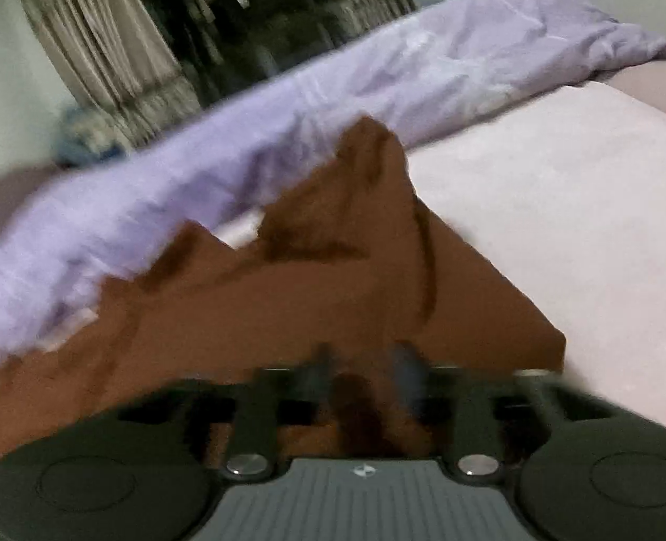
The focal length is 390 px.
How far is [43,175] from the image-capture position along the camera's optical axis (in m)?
1.75

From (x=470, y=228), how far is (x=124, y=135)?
7.991 feet

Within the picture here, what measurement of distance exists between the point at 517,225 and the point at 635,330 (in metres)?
0.12

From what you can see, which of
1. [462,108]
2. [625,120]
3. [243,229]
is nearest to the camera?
[625,120]

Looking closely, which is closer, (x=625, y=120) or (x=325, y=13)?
(x=625, y=120)

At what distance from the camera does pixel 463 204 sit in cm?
30.3

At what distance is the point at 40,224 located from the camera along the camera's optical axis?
3.987ft

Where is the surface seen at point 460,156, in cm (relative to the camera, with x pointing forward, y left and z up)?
(36.4, -12.5, 11.4)

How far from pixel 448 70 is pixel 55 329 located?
726 mm

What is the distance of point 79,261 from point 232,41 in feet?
9.84

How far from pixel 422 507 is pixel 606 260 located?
0.694 ft

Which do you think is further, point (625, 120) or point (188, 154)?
point (188, 154)

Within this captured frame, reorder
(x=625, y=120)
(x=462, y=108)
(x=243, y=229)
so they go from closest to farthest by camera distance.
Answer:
(x=625, y=120), (x=462, y=108), (x=243, y=229)

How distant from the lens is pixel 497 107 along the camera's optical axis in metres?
0.39

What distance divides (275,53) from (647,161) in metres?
3.37

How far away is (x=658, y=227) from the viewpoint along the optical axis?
184mm

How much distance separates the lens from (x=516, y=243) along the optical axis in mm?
242

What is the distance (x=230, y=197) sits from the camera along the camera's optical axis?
49.3cm

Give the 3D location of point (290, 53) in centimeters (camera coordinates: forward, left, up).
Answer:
(301.1, 39.8, 186.3)

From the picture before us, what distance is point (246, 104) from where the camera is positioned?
67.1 centimetres

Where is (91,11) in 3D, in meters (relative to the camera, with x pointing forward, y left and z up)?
(1.747, 1.604, 1.623)

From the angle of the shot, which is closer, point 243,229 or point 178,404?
point 178,404

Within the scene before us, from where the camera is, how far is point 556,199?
0.25 m
